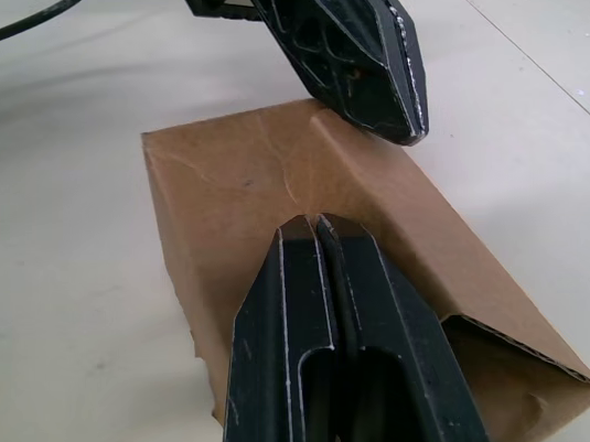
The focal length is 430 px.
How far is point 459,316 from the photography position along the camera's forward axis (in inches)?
3.45

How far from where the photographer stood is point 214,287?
0.093 m

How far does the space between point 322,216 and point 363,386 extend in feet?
0.143

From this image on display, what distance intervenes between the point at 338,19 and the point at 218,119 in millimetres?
42

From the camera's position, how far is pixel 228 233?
101 mm

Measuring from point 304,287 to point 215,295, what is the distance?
0.031 m

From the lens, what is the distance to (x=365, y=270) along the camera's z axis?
0.239 ft

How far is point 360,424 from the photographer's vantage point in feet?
0.206

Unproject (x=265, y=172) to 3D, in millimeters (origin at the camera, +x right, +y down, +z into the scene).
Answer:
(-8, -13, 113)

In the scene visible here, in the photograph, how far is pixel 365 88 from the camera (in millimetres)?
105

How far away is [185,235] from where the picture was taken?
0.328 ft

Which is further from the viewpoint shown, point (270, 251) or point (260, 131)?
point (260, 131)

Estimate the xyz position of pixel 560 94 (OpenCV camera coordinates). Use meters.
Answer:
(0.149, -0.071, 0.246)

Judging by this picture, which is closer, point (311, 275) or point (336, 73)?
point (311, 275)

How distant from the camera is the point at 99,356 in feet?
0.430

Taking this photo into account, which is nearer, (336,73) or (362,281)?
(362,281)

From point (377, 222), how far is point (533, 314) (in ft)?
0.120

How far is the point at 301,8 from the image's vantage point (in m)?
0.105

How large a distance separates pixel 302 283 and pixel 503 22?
28.6 centimetres

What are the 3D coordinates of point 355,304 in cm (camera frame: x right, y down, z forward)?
(0.9, 1.3, 6.5)

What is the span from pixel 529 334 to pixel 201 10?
0.417 ft
